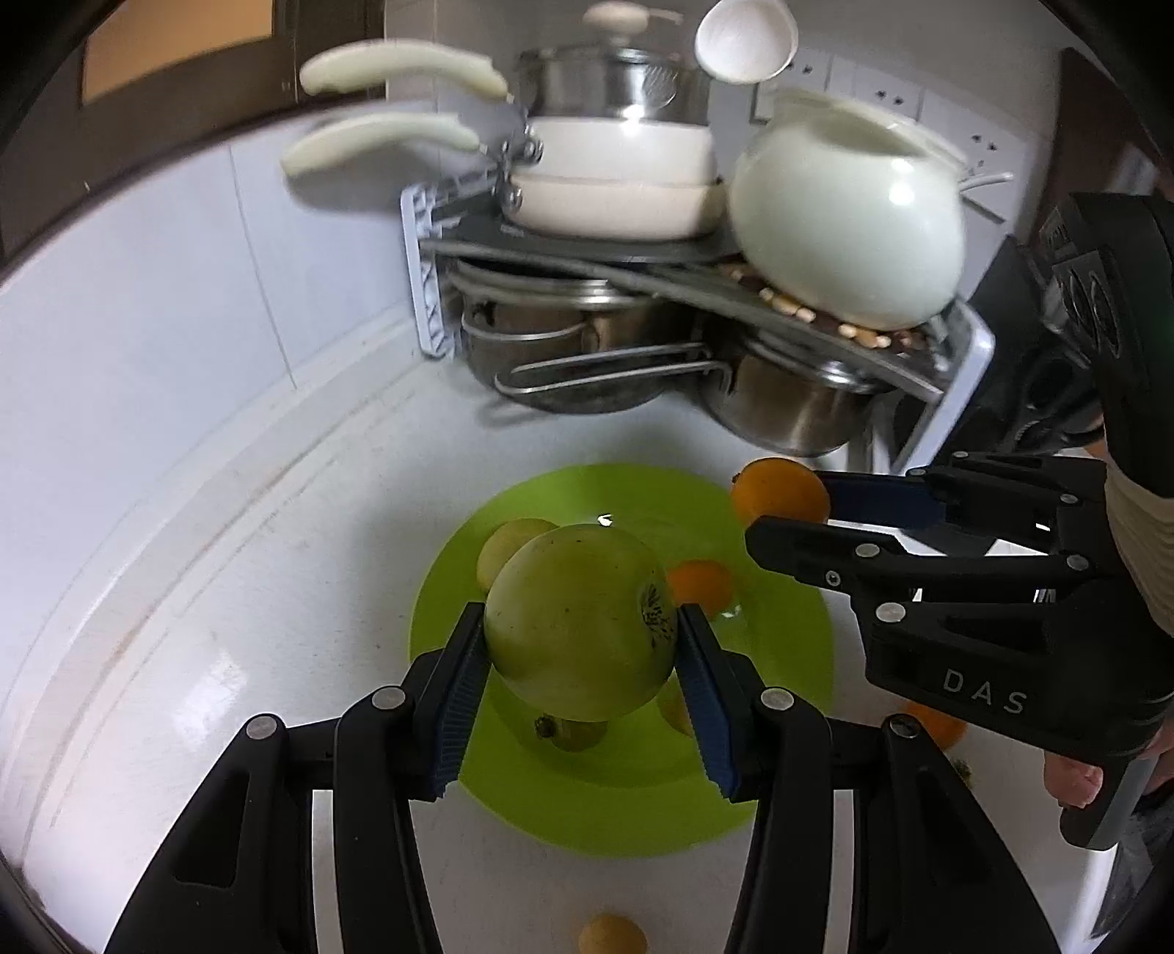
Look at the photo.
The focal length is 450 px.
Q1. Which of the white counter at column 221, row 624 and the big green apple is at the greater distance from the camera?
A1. the white counter

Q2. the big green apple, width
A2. 45 mm

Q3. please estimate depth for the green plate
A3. 216 mm

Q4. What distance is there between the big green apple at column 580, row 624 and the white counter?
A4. 266 mm

